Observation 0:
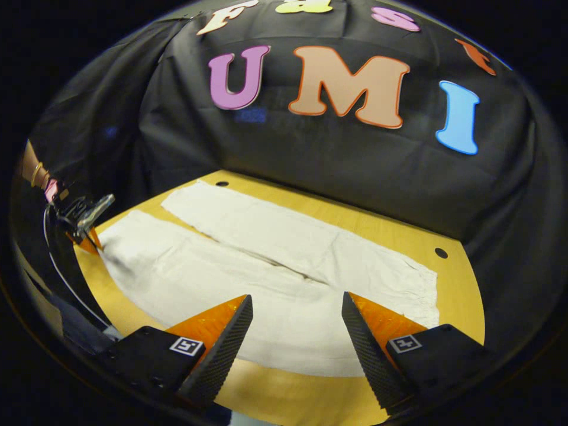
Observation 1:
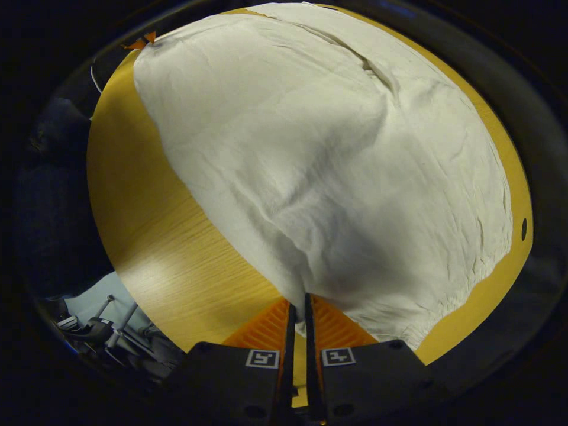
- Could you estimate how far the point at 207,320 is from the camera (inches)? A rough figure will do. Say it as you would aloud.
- five inches
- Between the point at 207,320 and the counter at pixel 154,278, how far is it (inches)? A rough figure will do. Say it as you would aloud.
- two inches
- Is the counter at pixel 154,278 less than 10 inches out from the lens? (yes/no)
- yes
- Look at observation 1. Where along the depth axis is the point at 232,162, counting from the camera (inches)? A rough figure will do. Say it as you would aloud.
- four inches
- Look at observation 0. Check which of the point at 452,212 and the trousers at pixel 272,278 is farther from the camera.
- the point at 452,212
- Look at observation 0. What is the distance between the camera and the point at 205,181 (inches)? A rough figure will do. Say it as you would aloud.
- twenty-eight inches
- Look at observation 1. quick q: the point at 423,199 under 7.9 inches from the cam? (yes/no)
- yes
